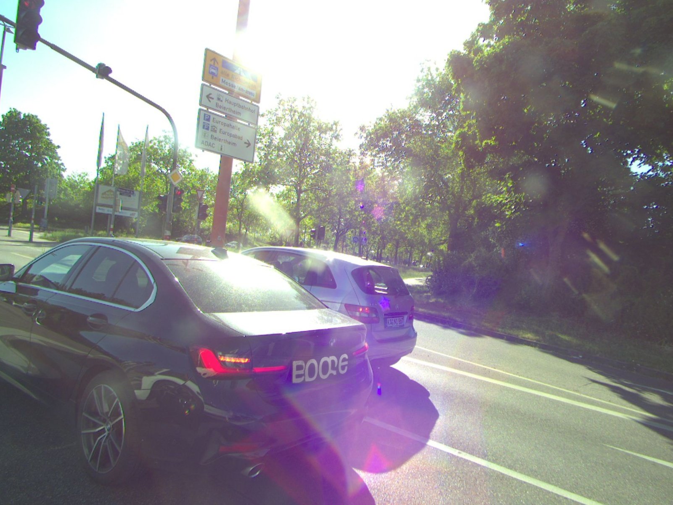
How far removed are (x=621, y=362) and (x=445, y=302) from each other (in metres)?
7.33

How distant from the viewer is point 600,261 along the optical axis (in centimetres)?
1403

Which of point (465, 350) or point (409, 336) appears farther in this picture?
point (465, 350)

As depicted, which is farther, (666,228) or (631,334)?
(666,228)

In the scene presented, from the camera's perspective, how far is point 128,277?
9.93 feet

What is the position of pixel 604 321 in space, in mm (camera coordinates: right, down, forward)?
(7773, 1923, 11490)

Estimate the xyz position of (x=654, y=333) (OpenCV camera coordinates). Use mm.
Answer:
(8561, 2079, 10550)

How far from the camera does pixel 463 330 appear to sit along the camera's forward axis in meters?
11.7

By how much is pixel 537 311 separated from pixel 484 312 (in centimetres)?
172

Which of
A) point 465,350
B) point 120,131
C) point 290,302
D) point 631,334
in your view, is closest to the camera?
point 290,302

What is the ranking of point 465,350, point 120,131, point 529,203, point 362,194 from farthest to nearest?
point 120,131 → point 362,194 → point 529,203 → point 465,350

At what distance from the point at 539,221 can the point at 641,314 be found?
150 inches

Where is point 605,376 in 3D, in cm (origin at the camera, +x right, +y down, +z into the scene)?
(525, 232, 770)

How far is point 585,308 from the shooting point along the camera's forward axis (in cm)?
1222

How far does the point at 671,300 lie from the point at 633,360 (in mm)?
3092

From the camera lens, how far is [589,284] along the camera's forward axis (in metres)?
12.7

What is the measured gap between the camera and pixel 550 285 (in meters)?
13.3

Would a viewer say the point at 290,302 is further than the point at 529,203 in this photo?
No

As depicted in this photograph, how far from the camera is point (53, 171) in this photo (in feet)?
199

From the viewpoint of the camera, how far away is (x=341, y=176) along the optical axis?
1302 inches

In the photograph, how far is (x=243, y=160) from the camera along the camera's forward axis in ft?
45.5

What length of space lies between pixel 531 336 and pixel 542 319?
2254 mm

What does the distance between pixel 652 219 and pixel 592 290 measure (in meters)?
4.53
